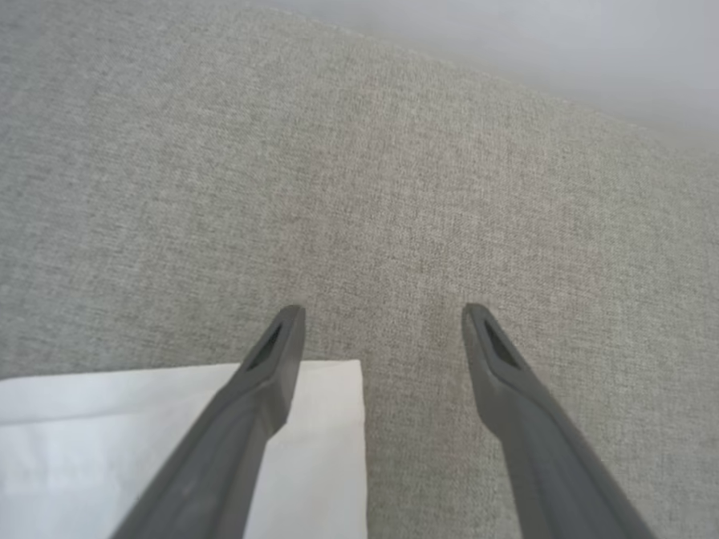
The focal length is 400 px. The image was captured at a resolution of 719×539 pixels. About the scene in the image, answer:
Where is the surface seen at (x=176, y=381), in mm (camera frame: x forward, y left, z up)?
(111, 50, -31)

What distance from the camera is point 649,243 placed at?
15.0 cm

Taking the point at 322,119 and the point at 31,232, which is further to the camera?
the point at 322,119

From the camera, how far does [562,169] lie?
0.504 feet

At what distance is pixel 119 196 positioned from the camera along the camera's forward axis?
0.125 m

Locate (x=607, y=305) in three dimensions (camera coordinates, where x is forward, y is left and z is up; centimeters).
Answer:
(13.7, -9.1, -1.3)

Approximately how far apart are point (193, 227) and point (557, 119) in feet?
0.490

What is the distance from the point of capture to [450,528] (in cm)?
10.9

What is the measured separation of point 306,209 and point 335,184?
0.014 metres

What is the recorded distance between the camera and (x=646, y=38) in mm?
214

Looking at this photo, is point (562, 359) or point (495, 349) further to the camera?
point (562, 359)

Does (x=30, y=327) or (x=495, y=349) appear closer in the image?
(x=495, y=349)

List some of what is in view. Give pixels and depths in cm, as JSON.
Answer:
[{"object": "white sleeve", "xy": [83, 435], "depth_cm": 10.4}]

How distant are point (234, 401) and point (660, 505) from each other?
0.143 meters

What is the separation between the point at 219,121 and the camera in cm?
13.8

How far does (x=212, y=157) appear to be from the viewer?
0.133 metres

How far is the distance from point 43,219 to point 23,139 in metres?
0.029

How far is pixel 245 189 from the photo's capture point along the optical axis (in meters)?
0.131
